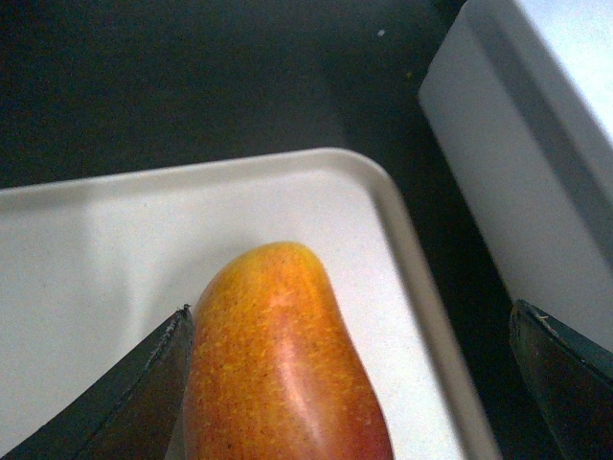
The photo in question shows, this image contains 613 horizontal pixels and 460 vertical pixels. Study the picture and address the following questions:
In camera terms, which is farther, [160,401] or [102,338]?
[102,338]

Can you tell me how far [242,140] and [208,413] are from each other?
0.143 meters

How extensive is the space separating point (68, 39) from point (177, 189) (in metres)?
0.125

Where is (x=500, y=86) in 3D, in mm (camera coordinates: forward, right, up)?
(145, 70, 58)

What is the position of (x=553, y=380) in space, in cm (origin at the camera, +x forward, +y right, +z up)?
(8.4, 5.2, -3.1)

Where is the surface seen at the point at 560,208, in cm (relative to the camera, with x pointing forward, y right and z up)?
(12.8, 8.1, 1.0)

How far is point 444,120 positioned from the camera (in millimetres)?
186

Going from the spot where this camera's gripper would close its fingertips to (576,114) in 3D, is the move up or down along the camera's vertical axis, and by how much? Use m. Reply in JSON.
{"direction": "up", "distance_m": 0.061}

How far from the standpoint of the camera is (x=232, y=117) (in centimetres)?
21.0

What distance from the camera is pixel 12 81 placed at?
0.205 meters

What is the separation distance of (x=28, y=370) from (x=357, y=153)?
17.0 cm

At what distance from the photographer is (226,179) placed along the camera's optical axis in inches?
7.44

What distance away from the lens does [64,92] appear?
0.676 ft

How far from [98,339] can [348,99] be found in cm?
17.7

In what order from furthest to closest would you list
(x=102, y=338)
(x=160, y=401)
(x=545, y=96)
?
(x=102, y=338)
(x=545, y=96)
(x=160, y=401)

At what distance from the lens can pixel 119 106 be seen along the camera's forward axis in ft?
0.674

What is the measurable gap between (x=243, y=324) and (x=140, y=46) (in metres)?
0.199

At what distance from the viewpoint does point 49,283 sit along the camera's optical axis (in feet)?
0.529

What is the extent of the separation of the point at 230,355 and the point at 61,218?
0.120 m

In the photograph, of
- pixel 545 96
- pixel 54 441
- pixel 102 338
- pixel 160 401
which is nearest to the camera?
pixel 54 441

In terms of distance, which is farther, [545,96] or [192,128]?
[192,128]

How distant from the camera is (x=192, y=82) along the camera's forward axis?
0.218 m

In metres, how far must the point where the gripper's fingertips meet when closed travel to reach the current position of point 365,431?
0.032

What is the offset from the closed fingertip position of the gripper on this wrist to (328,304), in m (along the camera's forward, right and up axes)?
(0.027, -0.005, 0.001)

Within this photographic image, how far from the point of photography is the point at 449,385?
16.0 centimetres

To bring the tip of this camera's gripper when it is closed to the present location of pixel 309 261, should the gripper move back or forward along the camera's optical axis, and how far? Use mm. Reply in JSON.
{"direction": "forward", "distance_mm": 34}

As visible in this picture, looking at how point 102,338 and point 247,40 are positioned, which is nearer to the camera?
point 102,338
